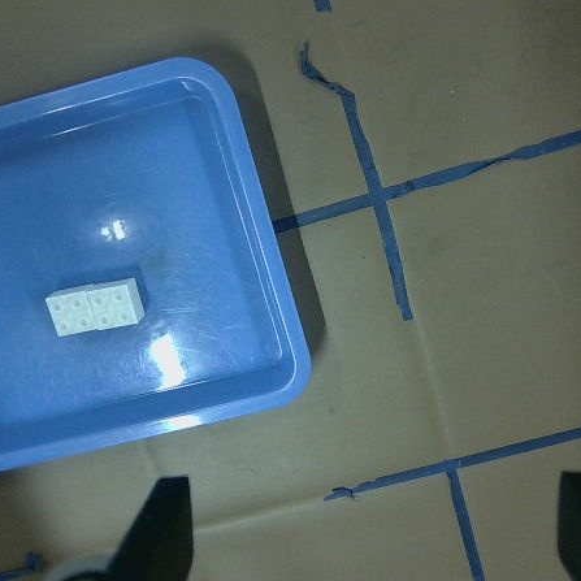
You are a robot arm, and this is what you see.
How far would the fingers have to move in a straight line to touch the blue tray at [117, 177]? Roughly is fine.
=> 36 cm away.
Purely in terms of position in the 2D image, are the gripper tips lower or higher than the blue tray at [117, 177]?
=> The gripper tips are lower in the 2D image.
